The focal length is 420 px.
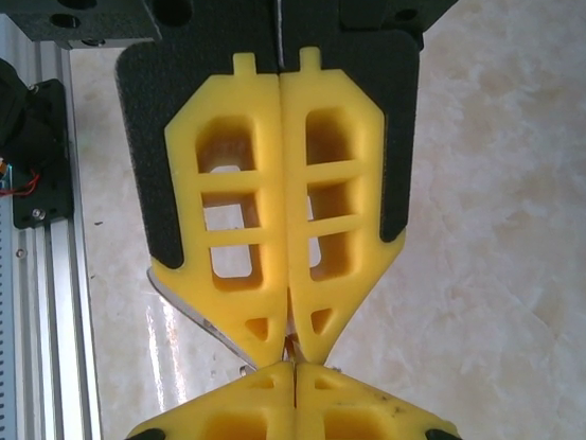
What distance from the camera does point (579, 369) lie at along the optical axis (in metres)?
0.38

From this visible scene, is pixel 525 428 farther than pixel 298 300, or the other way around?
pixel 525 428

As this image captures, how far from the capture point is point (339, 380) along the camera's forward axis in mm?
80

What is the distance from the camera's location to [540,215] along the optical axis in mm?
423

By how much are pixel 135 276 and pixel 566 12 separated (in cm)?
58.9

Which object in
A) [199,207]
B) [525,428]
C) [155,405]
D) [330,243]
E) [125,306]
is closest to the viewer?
[199,207]

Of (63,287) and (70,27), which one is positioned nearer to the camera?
(70,27)

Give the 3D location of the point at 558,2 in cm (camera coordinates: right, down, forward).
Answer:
(32.1, -26.2, 49.9)

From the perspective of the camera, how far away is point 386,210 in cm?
8.7

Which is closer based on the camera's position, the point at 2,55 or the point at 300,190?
the point at 300,190

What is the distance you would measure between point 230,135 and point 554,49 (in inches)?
21.25

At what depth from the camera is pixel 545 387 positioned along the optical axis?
1.228 ft

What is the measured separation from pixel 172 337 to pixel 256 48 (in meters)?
0.41

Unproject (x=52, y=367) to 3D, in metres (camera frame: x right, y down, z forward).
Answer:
(-0.256, 0.156, 0.438)

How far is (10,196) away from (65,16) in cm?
52.0

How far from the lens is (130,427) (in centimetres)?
40.8

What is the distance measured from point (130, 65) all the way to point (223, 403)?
59 mm

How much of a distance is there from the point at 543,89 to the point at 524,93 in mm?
21

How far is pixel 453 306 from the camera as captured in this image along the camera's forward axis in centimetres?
40.6

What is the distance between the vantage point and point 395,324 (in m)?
0.41

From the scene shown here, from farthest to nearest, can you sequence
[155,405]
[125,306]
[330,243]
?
[125,306] → [155,405] → [330,243]

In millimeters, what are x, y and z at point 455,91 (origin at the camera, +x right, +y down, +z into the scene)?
(187, -148, 480)

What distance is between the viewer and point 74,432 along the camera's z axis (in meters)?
0.41
